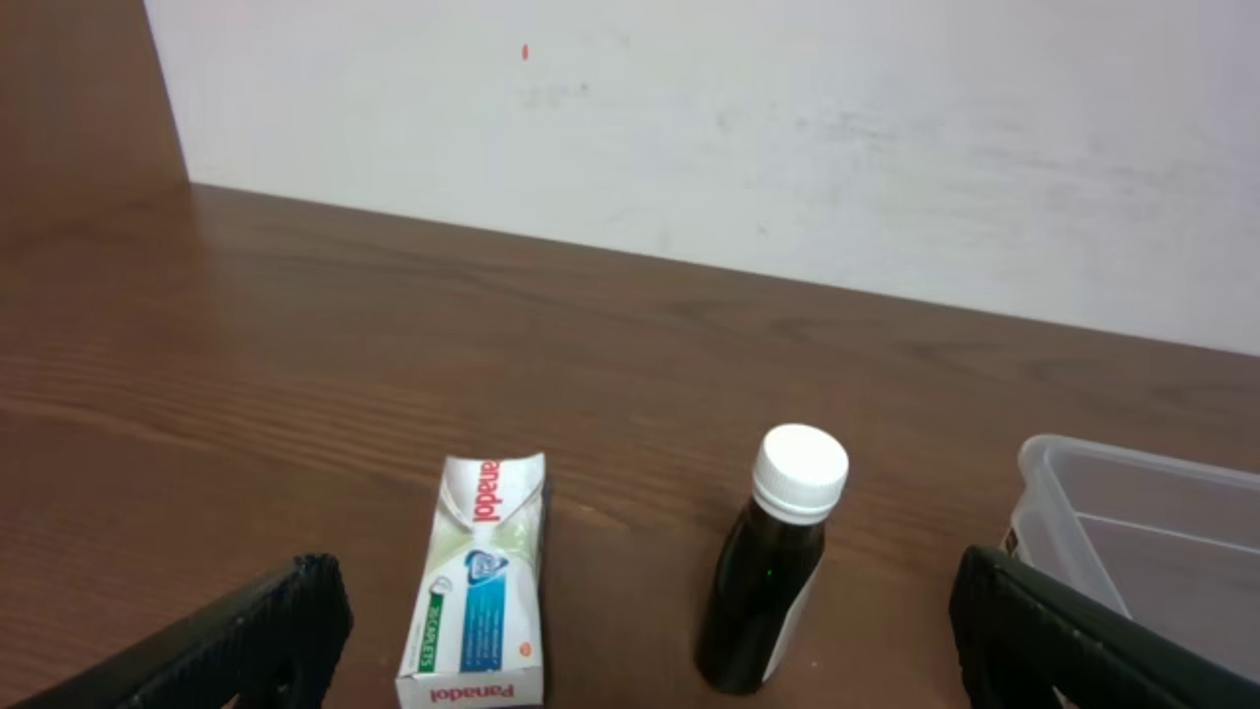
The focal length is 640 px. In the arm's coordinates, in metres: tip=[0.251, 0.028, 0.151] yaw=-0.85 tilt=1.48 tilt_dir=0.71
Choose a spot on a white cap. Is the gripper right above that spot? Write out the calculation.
White cap: at (802, 459)
Going straight down, the gripper lands: below the image
Gap right in the image ≈ 0.064 m
Gap up in the image ≈ 0.100 m
Image right, in the arm's axes = (cos(yaw), sin(yaw)) = (cos(-0.85), sin(-0.85)) = (0.660, -0.751)
Image up, in the arm's axes = (-sin(yaw), cos(yaw)) = (0.751, 0.660)
Move = gap right × image right + gap up × image up = 0.064 × (0.660, -0.751) + 0.100 × (0.751, 0.660) = (0.117, 0.018) m
Goal = tip + move = (0.251, 0.028) + (0.117, 0.018) = (0.368, 0.046) m
Length of the move = √(0.117² + 0.018²) = 0.118 m
Lined up (within 0.02 m)? 0.118 ≥ 0.02, so no
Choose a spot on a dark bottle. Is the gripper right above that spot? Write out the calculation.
Dark bottle: at (772, 552)
Going straight down, the gripper lands: below the image
Gap right in the image ≈ 0.059 m
Gap up in the image ≈ 0.089 m
Image right, in the arm's axes = (cos(yaw), sin(yaw)) = (cos(-0.85), sin(-0.85)) = (0.660, -0.751)
Image up, in the arm's axes = (-sin(yaw), cos(yaw)) = (0.751, 0.660)
Move = gap right × image right + gap up × image up = 0.059 × (0.660, -0.751) + 0.089 × (0.751, 0.660) = (0.106, 0.014) m
Goal = tip + move = (0.251, 0.028) + (0.106, 0.014) = (0.357, 0.042) m
Length of the move = √(0.106² + 0.014²) = 0.107 m
Lined up (within 0.02 m)? 0.107 ≥ 0.02, so no
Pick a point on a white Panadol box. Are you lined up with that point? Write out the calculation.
White Panadol box: at (475, 639)
Going straight down, the gripper lands: below the image
Gap right in the image ≈ -0.040 m
Gap up in the image ≈ 0.082 m
Image right, in the arm's axes = (cos(yaw), sin(yaw)) = (cos(-0.85), sin(-0.85)) = (0.660, -0.751)
Image up, in the arm's axes = (-sin(yaw), cos(yaw)) = (0.751, 0.660)
Move = gap right × image right + gap up × image up = -0.040 × (0.660, -0.751) + 0.082 × (0.751, 0.660) = (0.035, 0.084) m
Goal = tip + move = (0.251, 0.028) + (0.035, 0.084) = (0.286, 0.112) m
Length of the move = √(0.035² + 0.084²) = 0.091 m
Lined up (within 0.02 m)? 0.091 ≥ 0.02, so no
